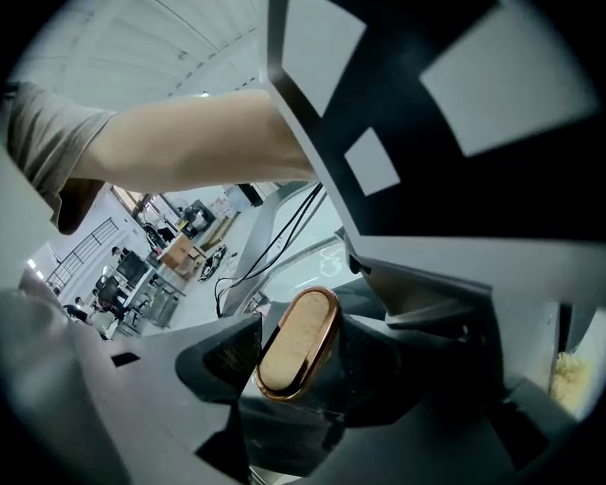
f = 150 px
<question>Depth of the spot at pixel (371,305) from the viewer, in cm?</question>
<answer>14 cm.</answer>
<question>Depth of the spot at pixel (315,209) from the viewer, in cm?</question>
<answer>37 cm.</answer>
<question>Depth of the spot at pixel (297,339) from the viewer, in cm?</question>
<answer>6 cm.</answer>
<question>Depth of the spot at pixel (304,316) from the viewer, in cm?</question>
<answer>7 cm.</answer>
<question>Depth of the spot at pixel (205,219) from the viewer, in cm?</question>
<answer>390 cm.</answer>
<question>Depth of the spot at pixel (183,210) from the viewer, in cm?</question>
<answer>376 cm.</answer>
